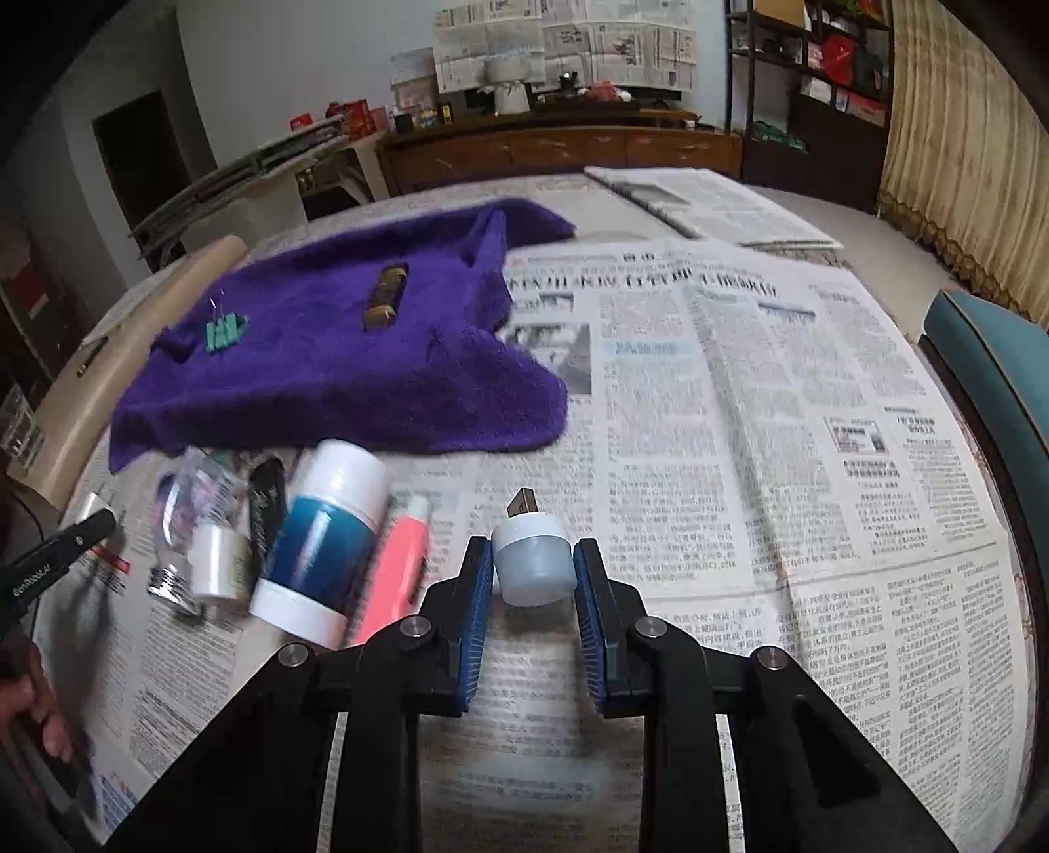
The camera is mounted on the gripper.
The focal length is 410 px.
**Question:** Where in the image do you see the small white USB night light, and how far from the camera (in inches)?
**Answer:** (532, 558), 4.2 inches

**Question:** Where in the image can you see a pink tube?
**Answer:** (397, 568)

